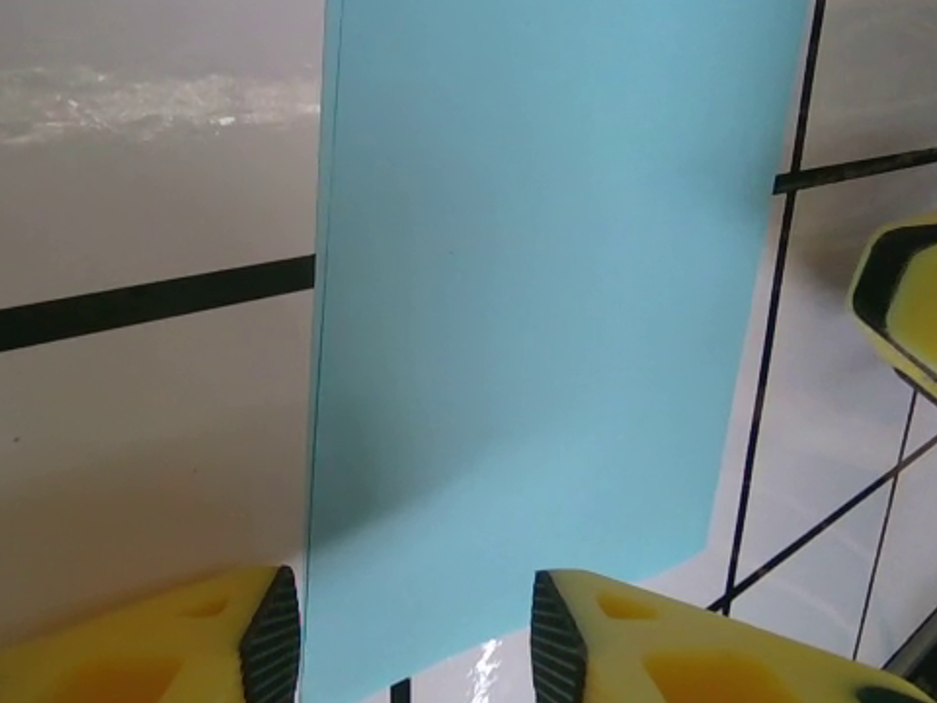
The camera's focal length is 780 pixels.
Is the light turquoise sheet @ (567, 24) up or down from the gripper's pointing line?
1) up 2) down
1)
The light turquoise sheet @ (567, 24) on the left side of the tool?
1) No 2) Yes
1)
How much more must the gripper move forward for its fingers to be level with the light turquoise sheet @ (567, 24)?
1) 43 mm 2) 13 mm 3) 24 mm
1)
